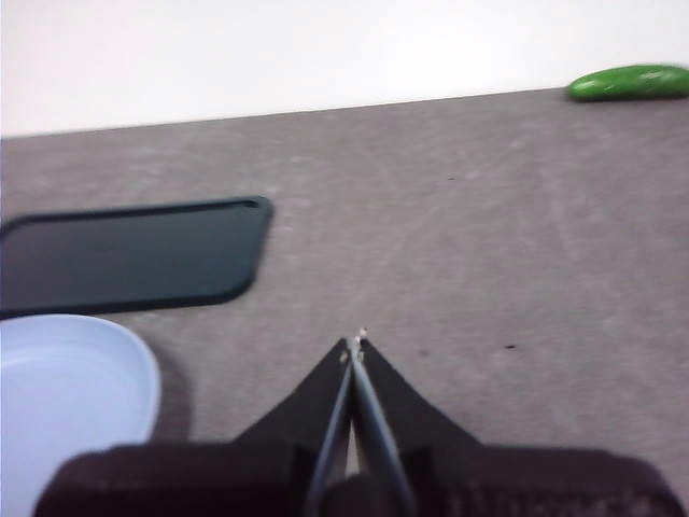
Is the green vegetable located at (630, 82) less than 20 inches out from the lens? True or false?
false

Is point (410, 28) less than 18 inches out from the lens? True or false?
false

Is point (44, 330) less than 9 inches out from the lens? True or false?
false

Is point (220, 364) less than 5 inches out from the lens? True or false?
false

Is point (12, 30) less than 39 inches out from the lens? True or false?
true

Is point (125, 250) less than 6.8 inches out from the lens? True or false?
false

